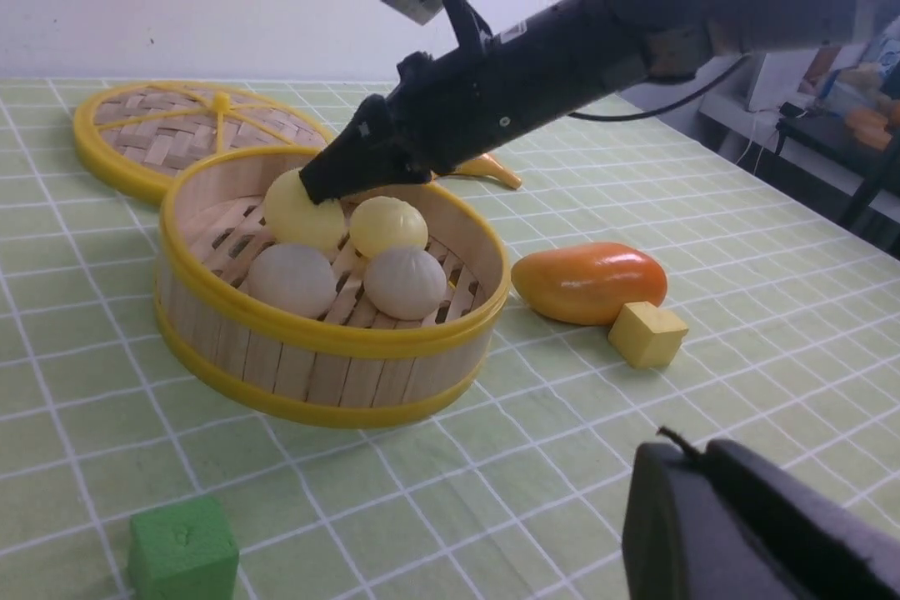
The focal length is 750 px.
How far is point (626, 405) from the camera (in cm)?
52.4
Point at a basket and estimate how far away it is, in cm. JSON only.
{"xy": [152, 126], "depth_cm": 59.1}
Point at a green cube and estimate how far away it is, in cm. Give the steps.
Pixel: (182, 551)
Edges: (130, 547), (237, 547)
Apparent span = 237 - 130 = 107 px
Real span ≈ 4.2 cm
Distance = focal length × real span / apparent span = 750 × 4.2 / 107 = 29.4 cm
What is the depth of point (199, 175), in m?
0.49
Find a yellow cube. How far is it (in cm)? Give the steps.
Pixel: (648, 330)
Edges: (615, 321), (676, 352)
Apparent span = √((676 - 615)² + (352 - 321)²) = 68 px
Real span ≈ 5.0 cm
Distance = focal length × real span / apparent span = 750 × 5.0 / 68 = 55.1 cm
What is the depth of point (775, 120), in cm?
131.4
